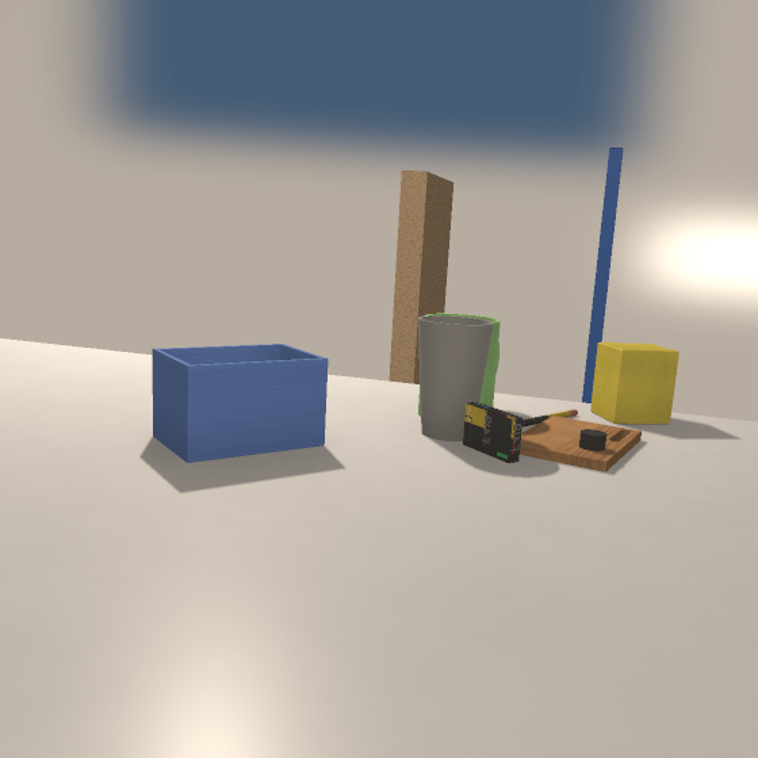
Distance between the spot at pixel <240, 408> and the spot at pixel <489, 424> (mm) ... 205
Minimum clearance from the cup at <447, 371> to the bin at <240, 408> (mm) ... 93
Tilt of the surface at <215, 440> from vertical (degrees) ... 0
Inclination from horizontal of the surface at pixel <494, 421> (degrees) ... 89
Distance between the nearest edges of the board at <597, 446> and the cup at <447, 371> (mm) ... 39
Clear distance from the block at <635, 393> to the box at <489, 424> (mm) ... 187
